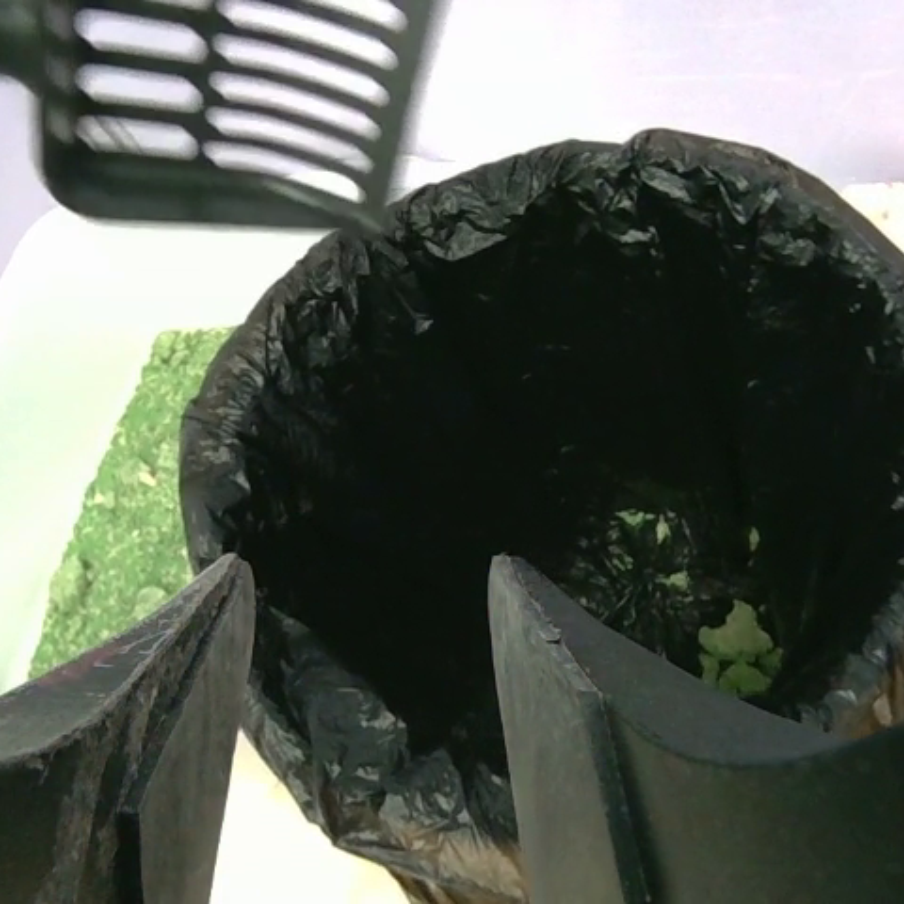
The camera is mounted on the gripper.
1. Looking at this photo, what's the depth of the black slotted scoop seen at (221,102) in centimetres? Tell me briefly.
I'd estimate 25.8 cm.
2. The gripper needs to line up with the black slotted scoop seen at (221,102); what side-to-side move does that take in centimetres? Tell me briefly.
About 5.1 cm to the left, I think.
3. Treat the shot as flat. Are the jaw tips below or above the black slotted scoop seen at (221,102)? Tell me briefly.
In the shot, the jaw tips are below the black slotted scoop seen at (221,102).
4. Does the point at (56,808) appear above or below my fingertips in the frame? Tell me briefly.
The point at (56,808) appears below the fingertips in the frame.
